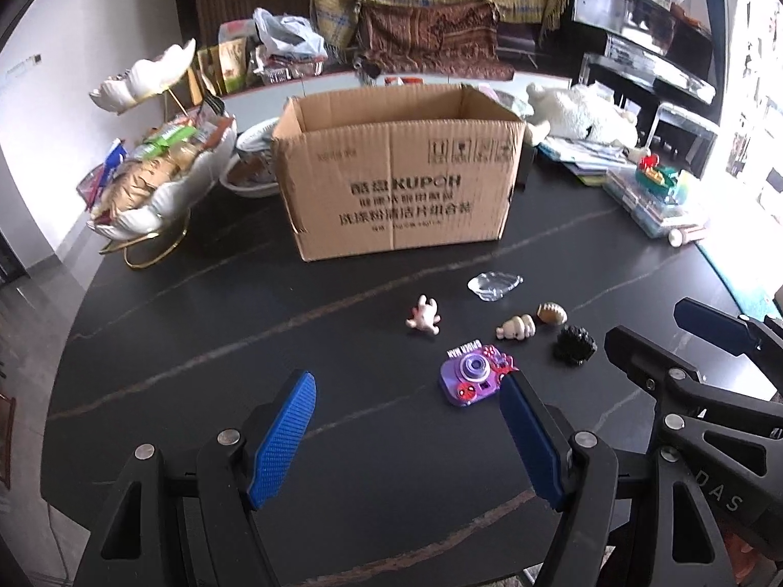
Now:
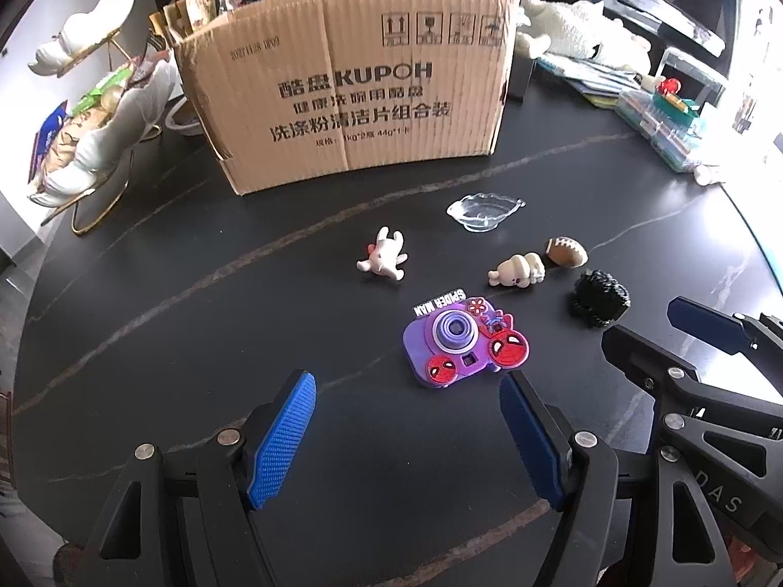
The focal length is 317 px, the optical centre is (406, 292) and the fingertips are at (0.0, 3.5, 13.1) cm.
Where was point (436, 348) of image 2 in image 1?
[462, 378]
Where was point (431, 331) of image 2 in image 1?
[459, 366]
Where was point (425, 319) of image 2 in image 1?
[454, 359]
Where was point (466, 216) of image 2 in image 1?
[481, 289]
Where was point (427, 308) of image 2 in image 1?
[456, 352]
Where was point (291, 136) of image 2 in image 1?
[355, 222]
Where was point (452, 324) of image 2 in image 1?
[473, 362]
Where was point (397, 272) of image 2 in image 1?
[434, 328]
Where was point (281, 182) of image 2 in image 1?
[340, 255]
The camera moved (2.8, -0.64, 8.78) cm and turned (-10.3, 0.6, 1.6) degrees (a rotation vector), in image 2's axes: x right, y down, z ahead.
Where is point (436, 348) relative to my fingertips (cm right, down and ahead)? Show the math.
Match in image 1: (462, 378)
Lens distortion: too large to triangulate
Estimated depth ≈ 16.5 cm
Right of the camera = (x − centre x) × depth / focal length = (436 − 406) × 16.5 / 317 = 1.6 cm
Down from the camera = (y − centre y) × depth / focal length = (348 − 292) × 16.5 / 317 = 2.9 cm
From the fingertips = (right, down, depth) − fingertips = (1.6, 2.9, 16.5) − (0.0, 3.5, 13.1) = (1.6, -0.6, 3.4) cm
If I closed now, would that point be between the fingertips? no
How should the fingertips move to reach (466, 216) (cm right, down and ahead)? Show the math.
Match in image 1: (481, 289)
Lens distortion: too large to triangulate
Estimated depth ≈ 21.1 cm
Right of the camera ≈ 4.2 cm
Down from the camera ≈ -5.2 cm
From the fingertips = (right, down, depth) − fingertips = (4.2, -5.2, 21.1) − (0.0, 3.5, 13.1) = (4.2, -8.7, 8.0) cm
If I closed now, would that point be between the fingertips? no
